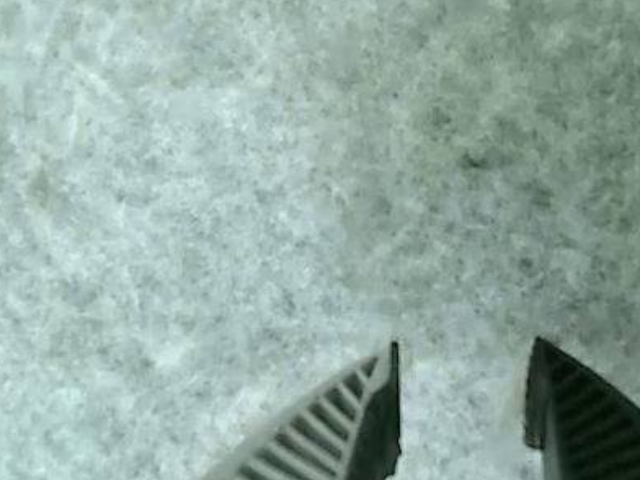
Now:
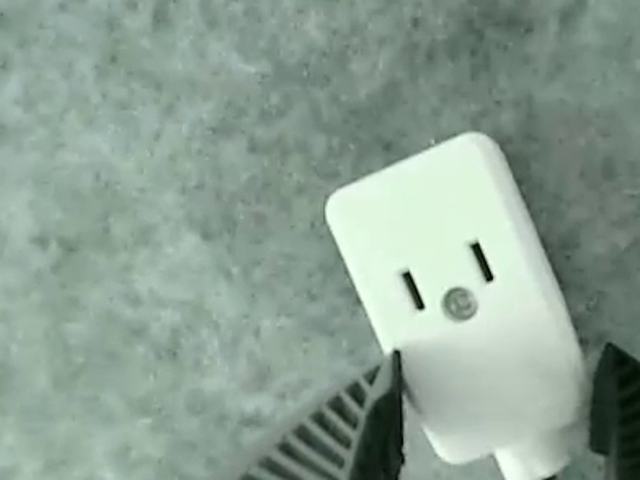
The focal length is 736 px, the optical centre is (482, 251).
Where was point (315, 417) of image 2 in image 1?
on the gripper
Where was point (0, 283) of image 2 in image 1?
out of view
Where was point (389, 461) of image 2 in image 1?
on the gripper
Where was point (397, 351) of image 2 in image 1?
moved
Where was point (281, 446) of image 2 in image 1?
on the gripper
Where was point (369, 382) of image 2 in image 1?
on the gripper
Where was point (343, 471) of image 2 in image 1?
on the gripper
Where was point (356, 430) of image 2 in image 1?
on the gripper
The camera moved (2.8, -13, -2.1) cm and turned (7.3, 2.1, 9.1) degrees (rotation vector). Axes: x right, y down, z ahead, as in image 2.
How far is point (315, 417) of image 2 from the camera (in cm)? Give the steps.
In image 1: it moves with the camera, so can't triangulate
Depth ≈ 10.6 cm
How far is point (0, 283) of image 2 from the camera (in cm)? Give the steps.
In image 1: out of view, so can't triangulate
Depth ≈ 14.6 cm
